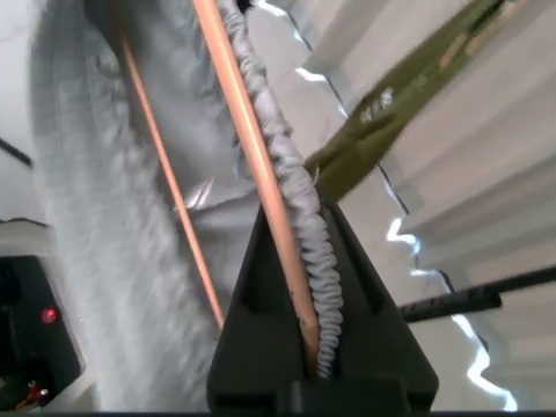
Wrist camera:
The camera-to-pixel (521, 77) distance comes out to 3.5 ft.
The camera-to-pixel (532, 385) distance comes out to 4.3 ft.
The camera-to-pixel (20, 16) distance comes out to 4.0 ft.
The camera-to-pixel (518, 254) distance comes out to 4.1 ft.
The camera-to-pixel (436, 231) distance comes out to 4.6 ft.
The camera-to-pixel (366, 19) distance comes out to 4.7 ft.
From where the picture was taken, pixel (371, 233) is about 4.8 ft away.
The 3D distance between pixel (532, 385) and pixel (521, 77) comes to 3.4 ft.
